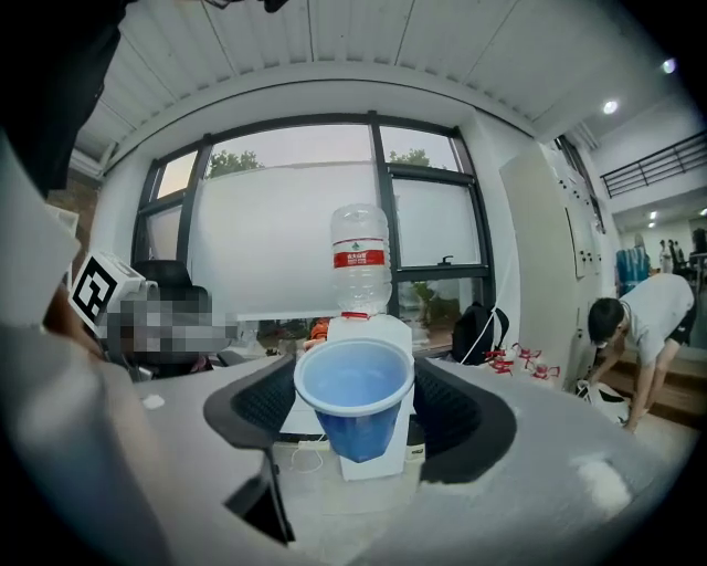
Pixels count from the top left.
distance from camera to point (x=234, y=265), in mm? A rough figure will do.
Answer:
About 1107 mm from the camera.
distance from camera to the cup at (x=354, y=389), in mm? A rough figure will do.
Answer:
About 102 mm from the camera.
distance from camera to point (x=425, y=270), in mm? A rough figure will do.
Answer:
About 1124 mm from the camera.
